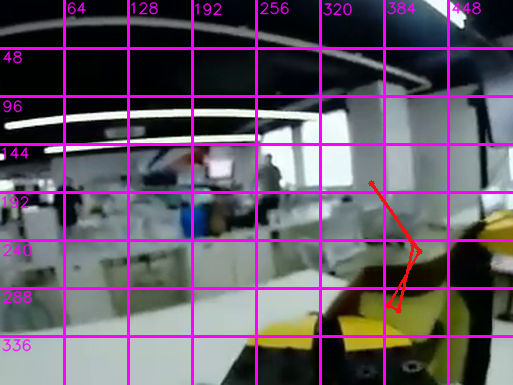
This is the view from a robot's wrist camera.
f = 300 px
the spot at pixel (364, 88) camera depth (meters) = 4.28
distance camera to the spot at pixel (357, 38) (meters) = 3.23
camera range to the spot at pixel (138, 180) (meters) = 6.49
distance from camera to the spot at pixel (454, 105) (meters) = 4.01
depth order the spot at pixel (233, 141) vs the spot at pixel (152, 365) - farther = spot at pixel (233, 141)
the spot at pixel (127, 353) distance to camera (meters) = 0.76
